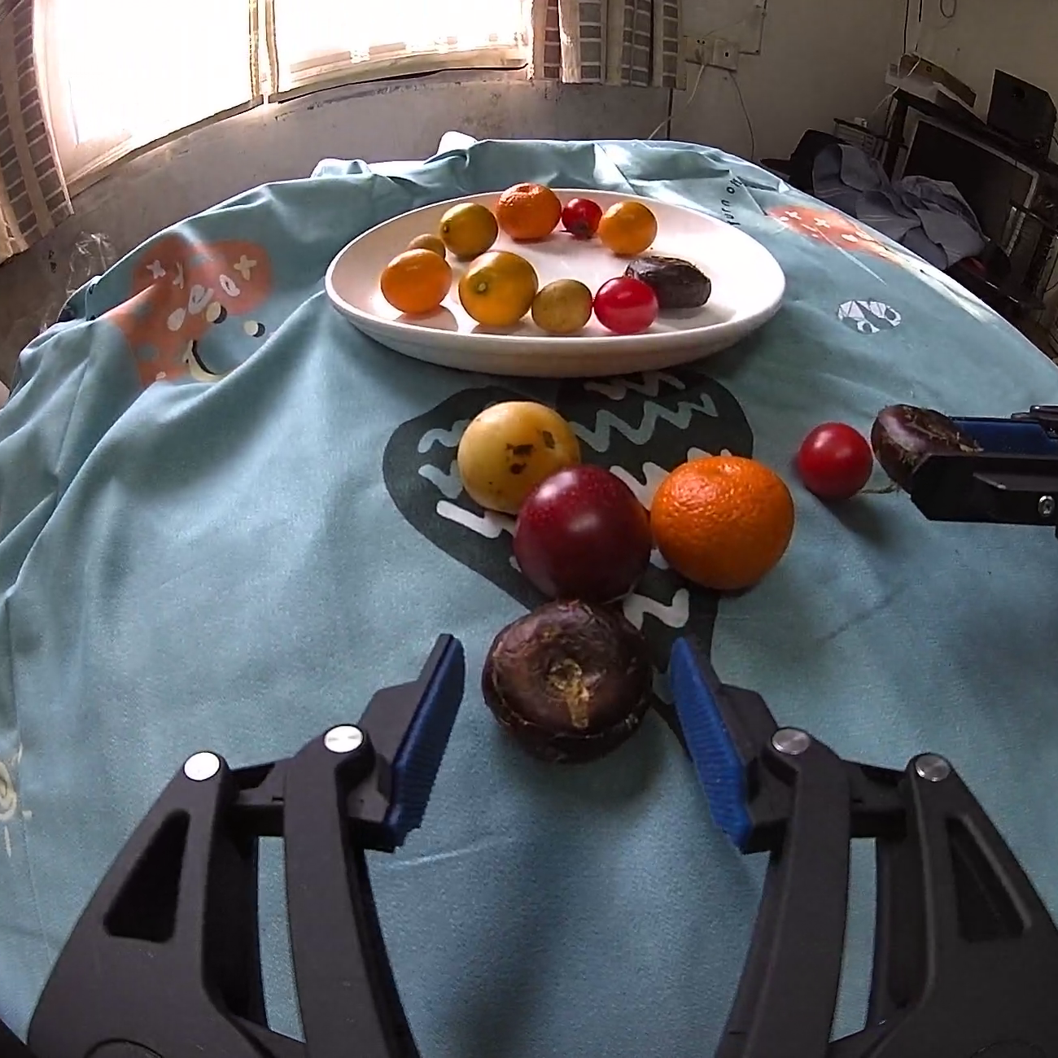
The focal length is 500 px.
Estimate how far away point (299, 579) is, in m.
0.143
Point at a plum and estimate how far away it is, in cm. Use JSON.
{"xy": [583, 534], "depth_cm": 12.9}
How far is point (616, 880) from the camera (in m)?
0.099
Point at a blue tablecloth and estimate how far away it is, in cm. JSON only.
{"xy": [159, 530], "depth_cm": 14.7}
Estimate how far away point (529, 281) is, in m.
0.214
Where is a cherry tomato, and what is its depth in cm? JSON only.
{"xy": [835, 461], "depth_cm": 16.7}
